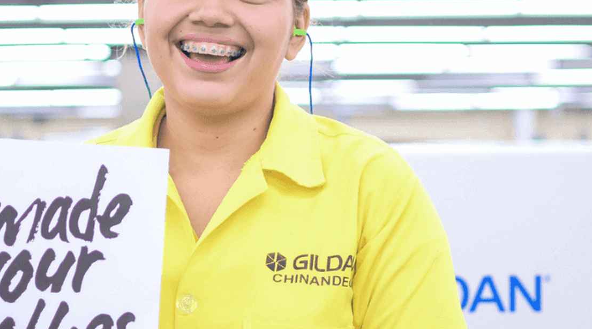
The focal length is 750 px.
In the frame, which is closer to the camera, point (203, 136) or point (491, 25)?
point (203, 136)

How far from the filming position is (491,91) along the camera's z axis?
576 inches

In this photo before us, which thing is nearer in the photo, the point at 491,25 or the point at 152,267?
the point at 152,267

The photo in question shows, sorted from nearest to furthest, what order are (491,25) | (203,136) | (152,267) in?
(152,267) < (203,136) < (491,25)

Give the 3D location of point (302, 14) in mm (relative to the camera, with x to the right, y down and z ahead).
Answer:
(11, -229, 1137)

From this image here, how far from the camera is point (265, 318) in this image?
0.97 meters

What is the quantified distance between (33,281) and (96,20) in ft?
28.1

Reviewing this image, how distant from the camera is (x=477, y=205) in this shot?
1485 mm

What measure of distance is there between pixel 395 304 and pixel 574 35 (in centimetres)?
982

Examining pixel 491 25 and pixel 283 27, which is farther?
pixel 491 25

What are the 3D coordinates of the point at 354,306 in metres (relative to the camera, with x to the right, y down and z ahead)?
(0.08, 0.19, 1.02)

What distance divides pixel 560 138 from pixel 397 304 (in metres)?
18.3

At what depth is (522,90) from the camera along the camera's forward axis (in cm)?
1426

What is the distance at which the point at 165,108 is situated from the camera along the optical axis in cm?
117

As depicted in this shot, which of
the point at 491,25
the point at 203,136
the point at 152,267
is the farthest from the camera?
the point at 491,25

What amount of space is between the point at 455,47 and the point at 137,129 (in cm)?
1018

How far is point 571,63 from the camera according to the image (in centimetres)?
1174

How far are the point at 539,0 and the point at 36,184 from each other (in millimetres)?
7843

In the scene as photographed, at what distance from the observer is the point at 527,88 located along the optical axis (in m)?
14.0

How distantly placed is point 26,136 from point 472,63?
412 inches

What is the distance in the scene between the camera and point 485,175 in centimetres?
149

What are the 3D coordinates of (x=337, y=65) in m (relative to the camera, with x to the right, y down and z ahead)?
(0.64, -1.54, 11.56)

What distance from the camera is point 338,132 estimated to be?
114 cm
